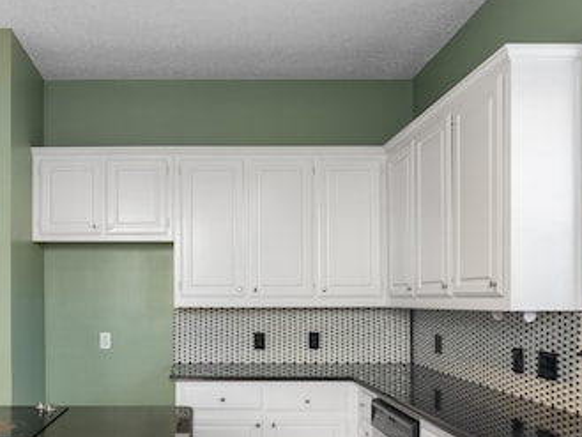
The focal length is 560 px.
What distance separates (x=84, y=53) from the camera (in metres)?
3.54

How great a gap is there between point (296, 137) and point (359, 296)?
1244 millimetres

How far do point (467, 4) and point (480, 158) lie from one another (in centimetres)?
113

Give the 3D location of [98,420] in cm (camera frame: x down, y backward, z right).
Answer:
(84, -219, -80)

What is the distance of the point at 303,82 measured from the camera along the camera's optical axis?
427cm

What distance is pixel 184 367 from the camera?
3.78 m

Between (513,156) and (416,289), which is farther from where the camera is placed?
(416,289)

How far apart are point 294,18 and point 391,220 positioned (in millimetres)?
1397

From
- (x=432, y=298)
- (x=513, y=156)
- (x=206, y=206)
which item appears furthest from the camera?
(x=206, y=206)

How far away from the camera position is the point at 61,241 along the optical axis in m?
3.60

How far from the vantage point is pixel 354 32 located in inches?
140

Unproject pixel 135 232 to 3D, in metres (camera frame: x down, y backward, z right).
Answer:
(0.09, -3.67, -1.05)

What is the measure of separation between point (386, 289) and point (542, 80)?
70.5 inches

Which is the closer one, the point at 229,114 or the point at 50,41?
the point at 50,41

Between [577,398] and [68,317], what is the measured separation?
3.06m

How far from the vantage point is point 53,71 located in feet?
12.4

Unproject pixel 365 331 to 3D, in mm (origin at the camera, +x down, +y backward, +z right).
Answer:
(814, -4136, 506)

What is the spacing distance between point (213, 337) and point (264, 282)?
60 centimetres

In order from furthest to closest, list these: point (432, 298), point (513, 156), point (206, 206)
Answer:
point (206, 206) > point (432, 298) > point (513, 156)

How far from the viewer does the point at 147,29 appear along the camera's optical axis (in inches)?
129

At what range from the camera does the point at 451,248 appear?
9.45 feet

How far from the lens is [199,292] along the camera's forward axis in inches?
145
